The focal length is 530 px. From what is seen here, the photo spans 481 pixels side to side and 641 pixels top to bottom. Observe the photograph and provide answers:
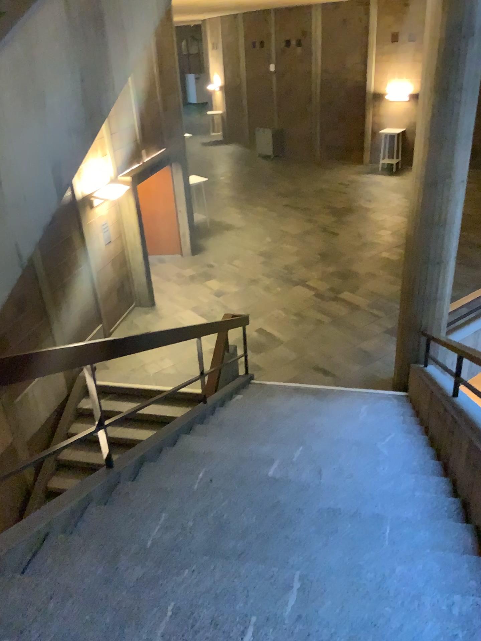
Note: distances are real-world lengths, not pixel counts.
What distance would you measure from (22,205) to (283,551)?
1.96 meters

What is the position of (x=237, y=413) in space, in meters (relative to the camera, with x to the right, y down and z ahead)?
(-0.01, 0.91, 4.86)

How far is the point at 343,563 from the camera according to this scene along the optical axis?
2.25 metres

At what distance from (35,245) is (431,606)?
2293 millimetres

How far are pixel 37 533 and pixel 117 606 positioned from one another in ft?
1.90

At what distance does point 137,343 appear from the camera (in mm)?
3109

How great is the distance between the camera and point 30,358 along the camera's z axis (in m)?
2.26

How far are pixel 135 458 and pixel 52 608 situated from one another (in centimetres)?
152

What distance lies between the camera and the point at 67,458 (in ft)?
9.30

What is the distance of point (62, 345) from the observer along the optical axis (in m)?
2.48

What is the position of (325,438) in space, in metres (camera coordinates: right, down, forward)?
(0.68, 0.99, 4.20)

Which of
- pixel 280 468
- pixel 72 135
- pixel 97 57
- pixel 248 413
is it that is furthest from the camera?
pixel 248 413

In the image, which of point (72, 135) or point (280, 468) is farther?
point (280, 468)

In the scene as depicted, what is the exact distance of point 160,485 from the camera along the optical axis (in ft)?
10.1

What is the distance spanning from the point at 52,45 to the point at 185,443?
2704 mm

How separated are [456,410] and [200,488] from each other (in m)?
1.77

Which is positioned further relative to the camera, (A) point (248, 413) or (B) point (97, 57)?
(A) point (248, 413)

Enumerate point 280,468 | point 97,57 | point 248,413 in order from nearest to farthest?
point 97,57 < point 280,468 < point 248,413

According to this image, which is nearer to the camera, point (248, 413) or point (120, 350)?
point (120, 350)

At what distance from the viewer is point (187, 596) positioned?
1989 mm

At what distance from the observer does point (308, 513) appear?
2768 mm

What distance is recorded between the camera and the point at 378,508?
2867 millimetres

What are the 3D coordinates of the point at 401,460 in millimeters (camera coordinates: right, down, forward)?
(1126, 1027, 3707)
